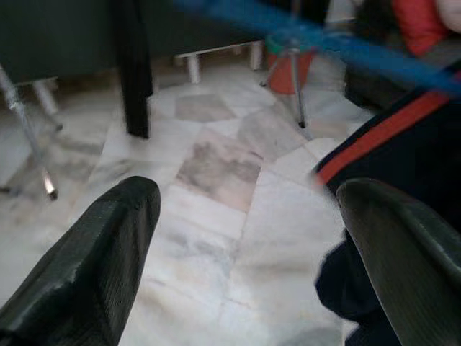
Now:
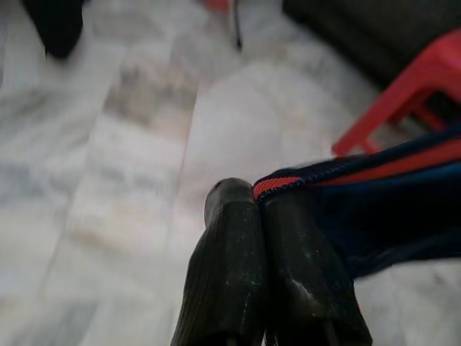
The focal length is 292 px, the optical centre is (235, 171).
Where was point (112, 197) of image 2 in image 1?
[174, 261]
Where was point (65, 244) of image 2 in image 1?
hidden
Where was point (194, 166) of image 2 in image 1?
[253, 237]
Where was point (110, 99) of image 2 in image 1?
[183, 170]
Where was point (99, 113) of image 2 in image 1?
[171, 182]
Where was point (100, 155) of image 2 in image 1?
[168, 220]
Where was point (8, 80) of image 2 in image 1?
[106, 152]
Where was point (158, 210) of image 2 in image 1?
[215, 278]
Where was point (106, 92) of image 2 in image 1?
[180, 164]
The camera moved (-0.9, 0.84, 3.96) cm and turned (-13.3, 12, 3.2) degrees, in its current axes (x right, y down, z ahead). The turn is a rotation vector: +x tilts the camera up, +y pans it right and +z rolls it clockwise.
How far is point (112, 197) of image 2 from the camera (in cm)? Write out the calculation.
Match in image 1: (174, 261)
Lens distortion: small
Corrected for the turn = (174, 261) rotated by (13.3, -12, -3.2) degrees = (114, 199)
Shift in x = 114 − 112 = 2 px, too small to triangulate
Depth ≈ 81.0 cm
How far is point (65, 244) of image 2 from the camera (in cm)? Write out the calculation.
Match in image 1: hidden, so can't triangulate
Depth ≈ 73.0 cm
